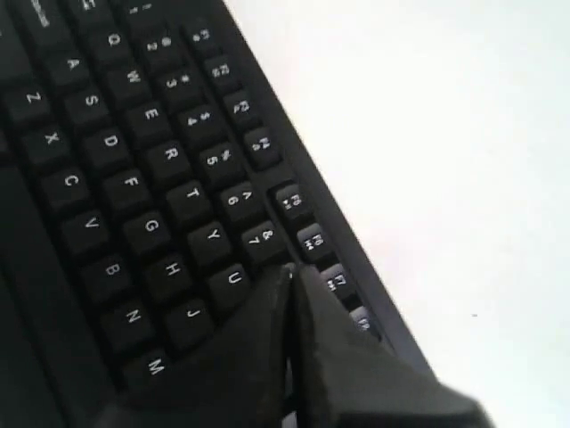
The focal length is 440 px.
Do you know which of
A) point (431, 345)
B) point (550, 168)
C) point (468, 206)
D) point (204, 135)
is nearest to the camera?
point (204, 135)

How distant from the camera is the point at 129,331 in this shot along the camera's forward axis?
0.512 feet

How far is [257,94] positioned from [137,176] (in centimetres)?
6.4

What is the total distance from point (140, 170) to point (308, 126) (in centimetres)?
8.8

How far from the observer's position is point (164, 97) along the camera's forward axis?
0.185 meters

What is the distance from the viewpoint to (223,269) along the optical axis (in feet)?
0.556

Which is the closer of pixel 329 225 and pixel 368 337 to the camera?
pixel 368 337

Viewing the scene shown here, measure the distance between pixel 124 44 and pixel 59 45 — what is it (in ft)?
0.082

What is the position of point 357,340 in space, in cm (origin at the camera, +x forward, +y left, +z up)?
(7.7, -1.3, -2.5)

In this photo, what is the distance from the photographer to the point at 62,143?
6.68 inches

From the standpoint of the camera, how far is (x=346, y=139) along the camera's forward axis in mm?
227

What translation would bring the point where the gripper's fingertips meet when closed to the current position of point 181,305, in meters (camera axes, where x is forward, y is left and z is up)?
(0.042, 0.039, -0.006)

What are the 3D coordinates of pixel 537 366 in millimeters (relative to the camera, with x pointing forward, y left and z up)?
(219, -125, -84)

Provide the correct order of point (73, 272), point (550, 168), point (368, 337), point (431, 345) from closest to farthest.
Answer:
point (368, 337) < point (73, 272) < point (431, 345) < point (550, 168)

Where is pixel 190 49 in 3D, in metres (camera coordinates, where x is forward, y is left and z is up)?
(0.195, 0.042, 0.065)

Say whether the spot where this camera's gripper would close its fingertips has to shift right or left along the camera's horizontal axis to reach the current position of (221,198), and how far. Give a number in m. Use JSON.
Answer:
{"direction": "left", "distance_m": 0.027}

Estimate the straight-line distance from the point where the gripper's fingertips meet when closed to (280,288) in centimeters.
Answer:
2.5

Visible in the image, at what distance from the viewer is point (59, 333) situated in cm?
15.2

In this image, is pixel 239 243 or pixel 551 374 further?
pixel 551 374

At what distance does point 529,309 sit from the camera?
0.749 ft

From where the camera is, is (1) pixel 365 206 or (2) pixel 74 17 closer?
(2) pixel 74 17

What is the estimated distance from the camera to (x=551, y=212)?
0.252 metres

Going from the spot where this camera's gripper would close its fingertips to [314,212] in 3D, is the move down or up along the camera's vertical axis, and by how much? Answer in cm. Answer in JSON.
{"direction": "up", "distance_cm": 2.7}

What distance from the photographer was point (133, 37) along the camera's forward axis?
0.623 feet

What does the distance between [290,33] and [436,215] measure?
124 mm

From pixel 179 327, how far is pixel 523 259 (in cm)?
18.3

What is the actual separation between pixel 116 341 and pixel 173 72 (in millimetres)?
110
